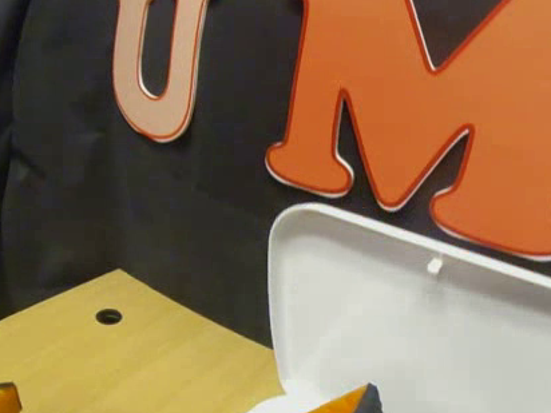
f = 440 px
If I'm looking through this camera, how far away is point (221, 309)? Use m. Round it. That's 0.73 m.
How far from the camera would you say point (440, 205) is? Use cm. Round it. 40 cm.
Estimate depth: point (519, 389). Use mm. 169 mm from the camera.
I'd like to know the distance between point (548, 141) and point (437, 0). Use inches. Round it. Best guess: 7 in.
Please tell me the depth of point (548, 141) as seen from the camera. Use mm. Around 311 mm.
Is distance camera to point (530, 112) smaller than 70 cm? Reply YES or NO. YES
